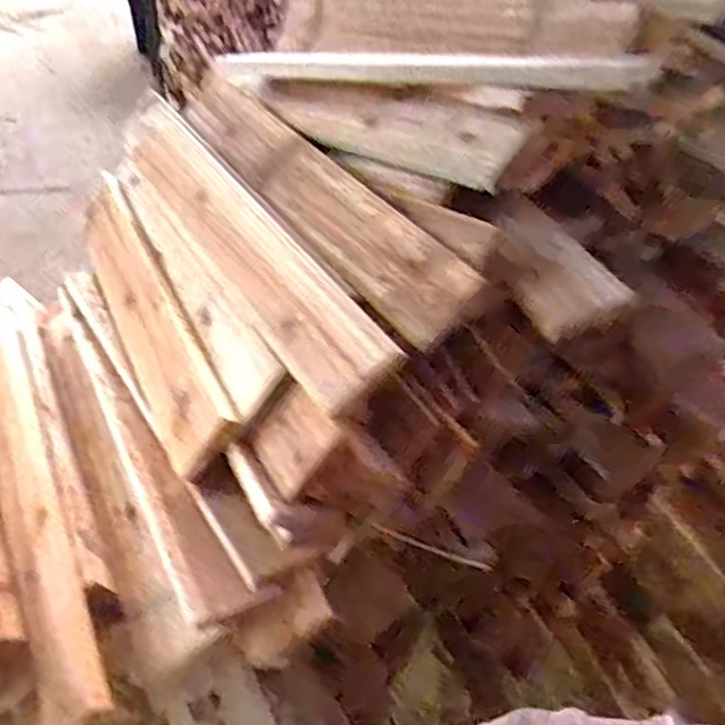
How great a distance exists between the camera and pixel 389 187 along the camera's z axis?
704 millimetres

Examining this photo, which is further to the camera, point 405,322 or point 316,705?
point 316,705

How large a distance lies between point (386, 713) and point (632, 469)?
684 mm

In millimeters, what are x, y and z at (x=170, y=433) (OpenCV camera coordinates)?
(-192, 71, 667)

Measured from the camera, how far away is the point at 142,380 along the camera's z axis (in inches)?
28.67

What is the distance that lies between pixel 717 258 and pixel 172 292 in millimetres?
636

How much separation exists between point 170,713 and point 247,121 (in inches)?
29.53

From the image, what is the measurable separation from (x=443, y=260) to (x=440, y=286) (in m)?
0.025

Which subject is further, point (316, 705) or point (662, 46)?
point (316, 705)

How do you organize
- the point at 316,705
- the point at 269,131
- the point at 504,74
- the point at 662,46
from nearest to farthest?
the point at 504,74
the point at 662,46
the point at 269,131
the point at 316,705

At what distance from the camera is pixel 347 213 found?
67.7 cm

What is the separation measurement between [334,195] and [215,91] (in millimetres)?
302

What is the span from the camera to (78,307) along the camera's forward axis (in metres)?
0.821

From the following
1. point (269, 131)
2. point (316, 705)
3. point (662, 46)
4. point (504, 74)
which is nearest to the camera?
point (504, 74)

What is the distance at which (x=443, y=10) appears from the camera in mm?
747

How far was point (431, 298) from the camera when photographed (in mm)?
594

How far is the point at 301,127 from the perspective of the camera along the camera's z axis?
0.776m

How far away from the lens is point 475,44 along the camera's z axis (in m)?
0.719

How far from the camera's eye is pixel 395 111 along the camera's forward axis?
703mm

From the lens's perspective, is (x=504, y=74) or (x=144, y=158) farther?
(x=144, y=158)

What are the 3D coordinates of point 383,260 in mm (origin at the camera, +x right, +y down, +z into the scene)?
(20, -97, 635)

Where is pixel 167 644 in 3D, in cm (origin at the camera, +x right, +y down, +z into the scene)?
(-23.7, 34.3, 81.2)

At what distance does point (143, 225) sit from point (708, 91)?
65.8cm
